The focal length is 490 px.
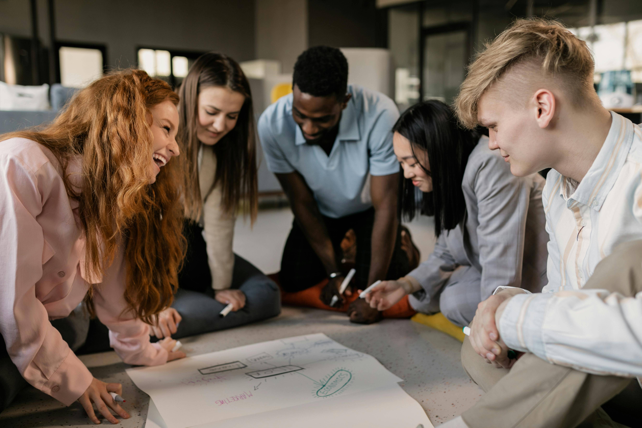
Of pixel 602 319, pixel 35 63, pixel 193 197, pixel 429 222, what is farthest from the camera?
pixel 35 63

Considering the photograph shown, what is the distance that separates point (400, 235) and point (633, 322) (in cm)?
148

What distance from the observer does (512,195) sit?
1354 millimetres

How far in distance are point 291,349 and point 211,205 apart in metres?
0.60

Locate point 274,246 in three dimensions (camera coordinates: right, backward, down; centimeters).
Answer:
(-30, -314, 21)

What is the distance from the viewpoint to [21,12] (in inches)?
253

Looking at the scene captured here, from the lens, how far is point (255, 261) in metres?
2.78

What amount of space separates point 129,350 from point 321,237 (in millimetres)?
927

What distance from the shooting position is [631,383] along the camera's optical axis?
2.86 ft

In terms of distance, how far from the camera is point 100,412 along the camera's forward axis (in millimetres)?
1090

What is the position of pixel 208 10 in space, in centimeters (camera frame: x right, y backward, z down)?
(-183, -802, -331)

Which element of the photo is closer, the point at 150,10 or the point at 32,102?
the point at 32,102

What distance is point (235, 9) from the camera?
8273 mm

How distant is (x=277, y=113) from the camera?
73.0 inches

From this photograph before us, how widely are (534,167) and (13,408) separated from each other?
4.16ft

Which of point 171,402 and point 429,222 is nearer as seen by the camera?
point 171,402

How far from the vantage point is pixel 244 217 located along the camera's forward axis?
205 cm

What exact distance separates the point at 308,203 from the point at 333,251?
0.22 m

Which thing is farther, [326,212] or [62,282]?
[326,212]

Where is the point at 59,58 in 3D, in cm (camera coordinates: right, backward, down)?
(-369, -695, -219)

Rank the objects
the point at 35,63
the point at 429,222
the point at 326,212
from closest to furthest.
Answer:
the point at 326,212 → the point at 429,222 → the point at 35,63

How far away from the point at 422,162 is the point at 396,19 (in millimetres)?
7008

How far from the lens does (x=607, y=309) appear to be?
25.0 inches
